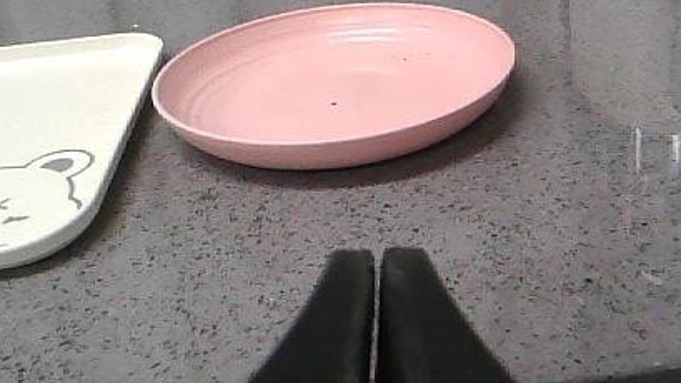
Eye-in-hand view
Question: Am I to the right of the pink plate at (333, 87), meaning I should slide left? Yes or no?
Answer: Yes

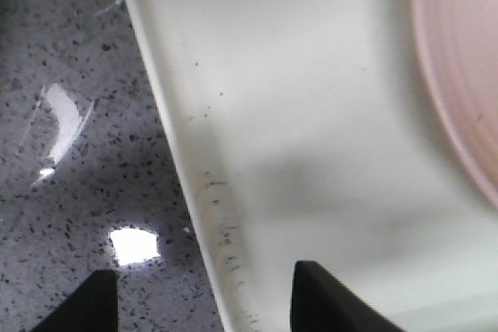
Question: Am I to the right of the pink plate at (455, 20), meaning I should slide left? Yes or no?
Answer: No

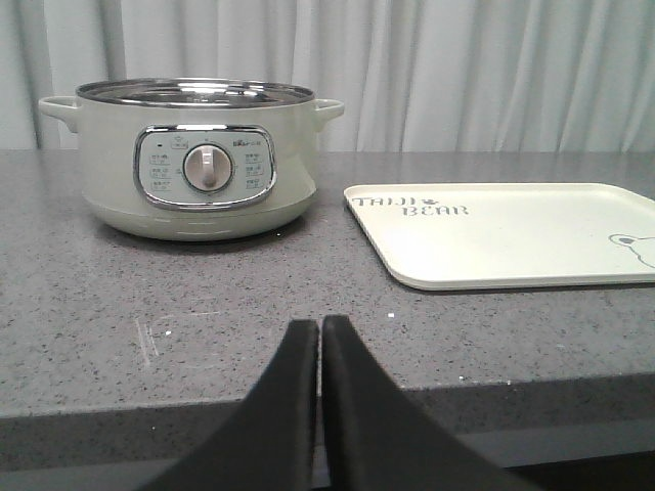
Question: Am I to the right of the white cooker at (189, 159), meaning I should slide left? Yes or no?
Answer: Yes

